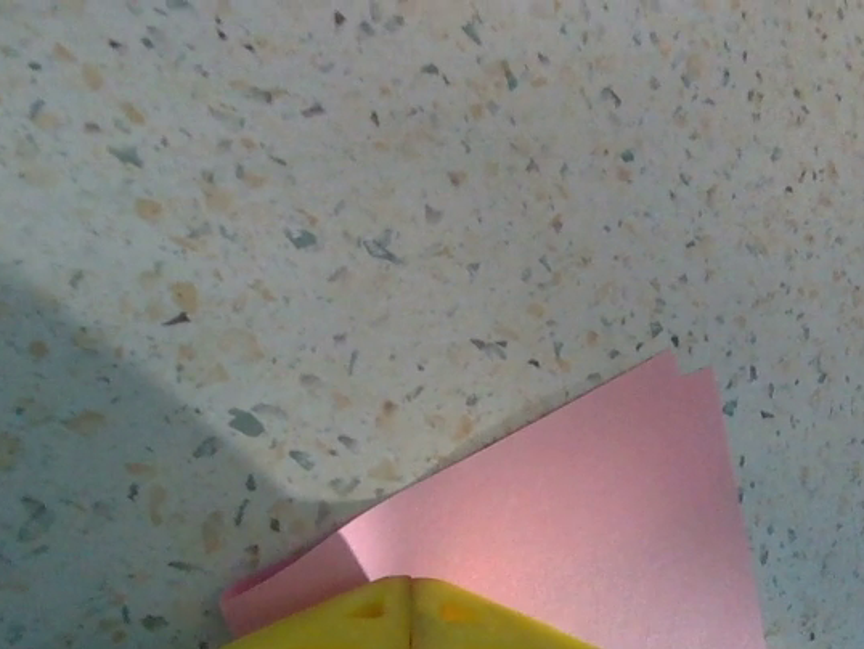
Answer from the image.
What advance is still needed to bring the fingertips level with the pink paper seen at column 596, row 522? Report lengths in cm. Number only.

2

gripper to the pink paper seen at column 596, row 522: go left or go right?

right

